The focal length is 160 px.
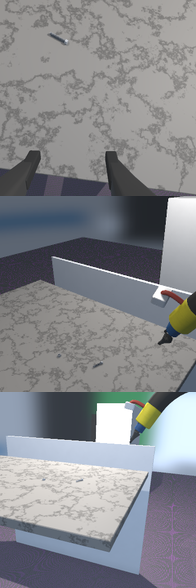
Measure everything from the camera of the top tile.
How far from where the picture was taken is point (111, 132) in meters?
0.316

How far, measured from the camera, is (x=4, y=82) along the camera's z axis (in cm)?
29.7

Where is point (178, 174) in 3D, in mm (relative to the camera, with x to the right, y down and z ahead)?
(163, 155, 324)

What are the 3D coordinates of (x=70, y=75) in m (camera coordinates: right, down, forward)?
(-0.057, -0.047, 0.325)

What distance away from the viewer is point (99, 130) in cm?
31.3

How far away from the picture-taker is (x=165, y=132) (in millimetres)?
338

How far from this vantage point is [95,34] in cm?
35.6

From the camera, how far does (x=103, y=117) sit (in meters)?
0.319

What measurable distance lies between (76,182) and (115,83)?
0.950 m

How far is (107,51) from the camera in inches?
13.88

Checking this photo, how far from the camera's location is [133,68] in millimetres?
356

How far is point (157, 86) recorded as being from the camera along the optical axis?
0.358 metres

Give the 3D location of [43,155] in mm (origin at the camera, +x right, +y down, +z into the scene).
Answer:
(-100, 105, 284)

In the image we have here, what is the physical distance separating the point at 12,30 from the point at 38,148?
0.248 m
